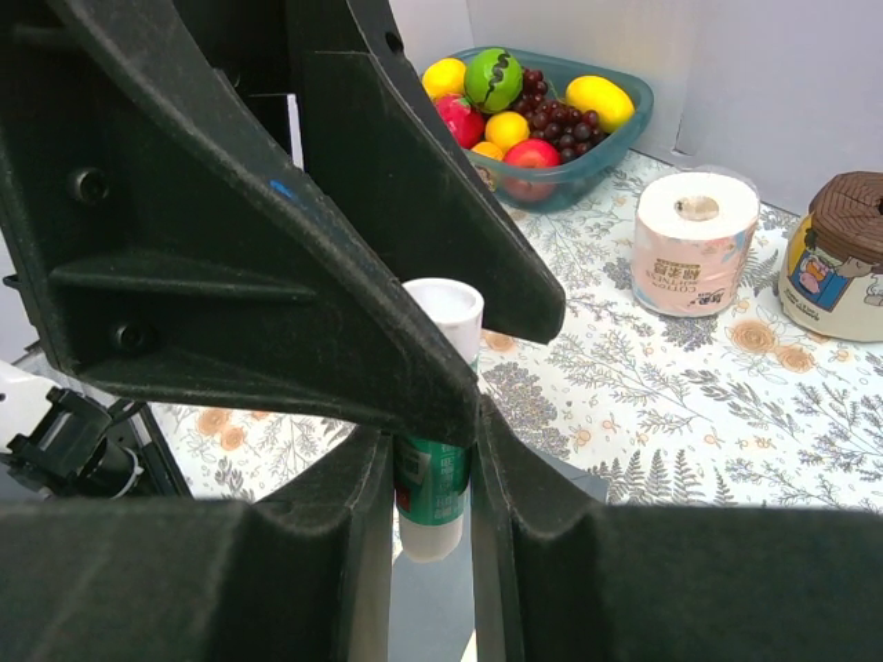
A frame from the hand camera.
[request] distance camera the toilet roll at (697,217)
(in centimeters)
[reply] 50.4
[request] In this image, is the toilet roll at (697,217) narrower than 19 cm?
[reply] Yep.
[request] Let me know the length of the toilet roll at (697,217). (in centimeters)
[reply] 14.6
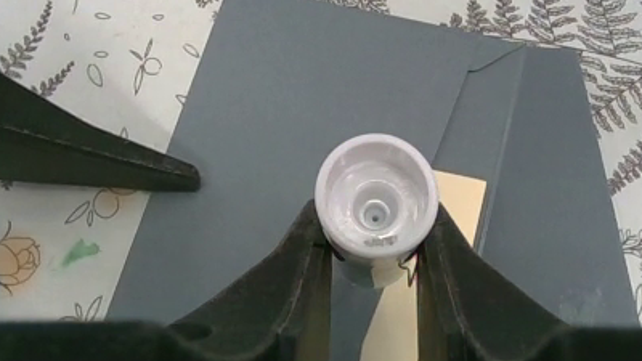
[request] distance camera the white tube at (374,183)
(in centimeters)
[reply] 10.2
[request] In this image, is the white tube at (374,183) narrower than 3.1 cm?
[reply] Yep.
